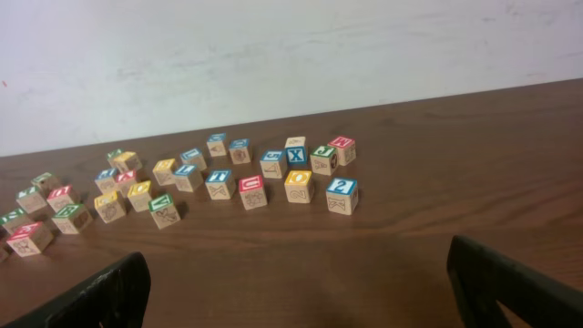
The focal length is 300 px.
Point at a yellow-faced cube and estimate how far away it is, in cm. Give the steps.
Pixel: (298, 182)
Endpoints: (298, 170), (298, 202)
Size in pixels = 202 - 170 = 32 px
Real size ≈ 4.1 cm
Distance from the camera = focal length × real size / size in pixels = 300 × 4.1 / 32 = 38.4 cm
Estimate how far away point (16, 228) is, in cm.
42.0
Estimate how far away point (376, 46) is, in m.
0.540
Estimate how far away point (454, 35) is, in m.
0.522
